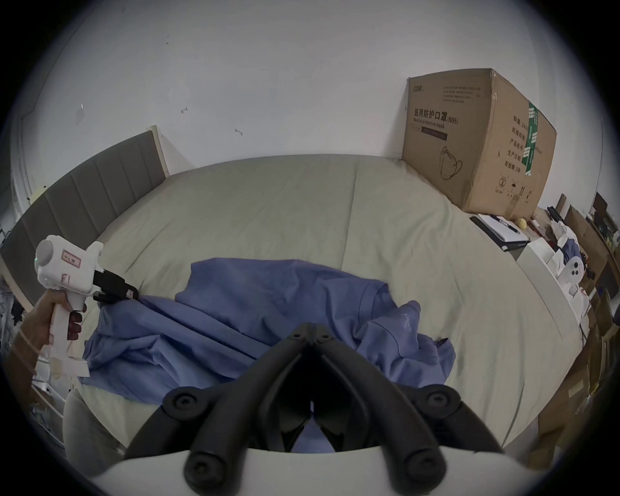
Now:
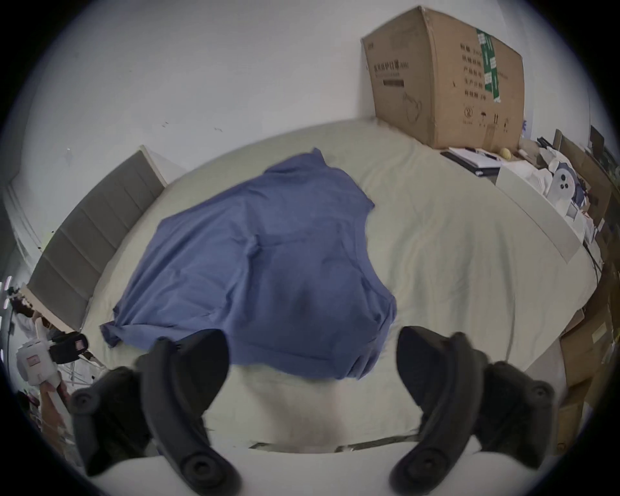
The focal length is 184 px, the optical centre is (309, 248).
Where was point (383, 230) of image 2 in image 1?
[433, 311]
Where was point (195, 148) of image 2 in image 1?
[210, 145]
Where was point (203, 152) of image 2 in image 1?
[217, 152]
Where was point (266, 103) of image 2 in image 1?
[296, 118]
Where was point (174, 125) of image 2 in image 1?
[194, 114]
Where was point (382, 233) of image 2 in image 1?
[433, 314]
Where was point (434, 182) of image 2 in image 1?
[470, 255]
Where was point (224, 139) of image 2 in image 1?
[242, 144]
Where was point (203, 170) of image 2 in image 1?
[214, 173]
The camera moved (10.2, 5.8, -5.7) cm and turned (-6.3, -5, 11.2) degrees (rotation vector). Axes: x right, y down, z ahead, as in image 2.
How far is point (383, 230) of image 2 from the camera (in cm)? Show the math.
Match in image 1: (433, 311)
Lens distortion: too large to triangulate
Depth by eye ≈ 27.3 cm
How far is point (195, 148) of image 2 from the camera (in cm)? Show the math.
Match in image 1: (210, 145)
Lens distortion: too large to triangulate
Depth by eye ≈ 93.2 cm
